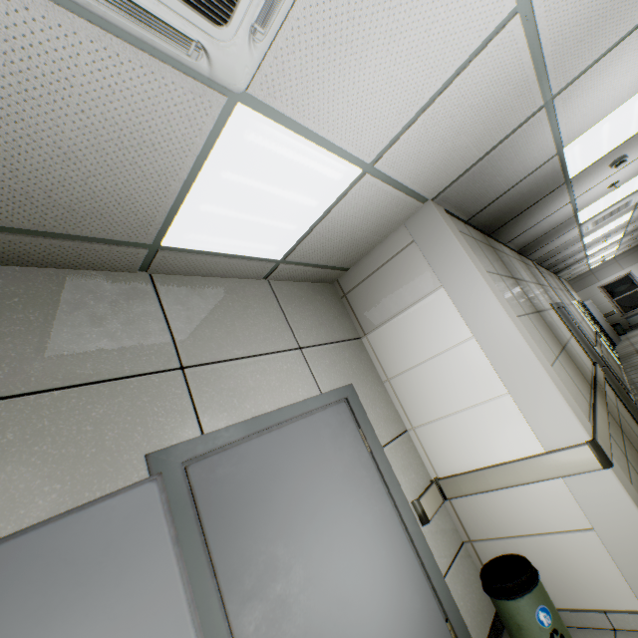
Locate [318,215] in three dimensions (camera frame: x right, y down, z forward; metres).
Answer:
(0.00, -0.75, 2.30)

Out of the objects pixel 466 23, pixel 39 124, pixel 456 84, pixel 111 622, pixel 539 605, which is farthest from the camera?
pixel 539 605

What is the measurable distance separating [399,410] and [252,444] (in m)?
1.67

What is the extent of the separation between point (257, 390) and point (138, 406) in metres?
0.74

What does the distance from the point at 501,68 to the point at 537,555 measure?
3314 mm

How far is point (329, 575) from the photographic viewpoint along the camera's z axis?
1830 millimetres

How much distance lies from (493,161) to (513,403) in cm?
197

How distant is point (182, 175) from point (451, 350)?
7.79 ft

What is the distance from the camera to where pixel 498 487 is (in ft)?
8.25

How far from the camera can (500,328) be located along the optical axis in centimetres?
248

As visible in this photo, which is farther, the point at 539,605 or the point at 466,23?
the point at 539,605

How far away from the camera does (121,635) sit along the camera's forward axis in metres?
1.01

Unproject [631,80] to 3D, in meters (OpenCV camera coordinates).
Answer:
(2.38, -1.82, 2.43)

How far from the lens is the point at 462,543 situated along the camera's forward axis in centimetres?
274

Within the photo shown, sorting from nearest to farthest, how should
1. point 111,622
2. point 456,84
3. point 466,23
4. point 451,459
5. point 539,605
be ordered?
point 111,622, point 466,23, point 456,84, point 539,605, point 451,459

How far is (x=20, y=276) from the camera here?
1604 mm

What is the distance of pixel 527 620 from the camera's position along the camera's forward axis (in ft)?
6.68

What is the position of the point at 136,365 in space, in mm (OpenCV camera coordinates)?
(-1002, 254, 1747)

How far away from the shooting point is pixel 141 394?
169 centimetres

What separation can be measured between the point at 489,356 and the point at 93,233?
2772 mm

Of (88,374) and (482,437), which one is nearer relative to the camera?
(88,374)

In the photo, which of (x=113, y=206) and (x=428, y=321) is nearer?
(x=113, y=206)

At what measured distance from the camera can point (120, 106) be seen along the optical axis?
1.18m
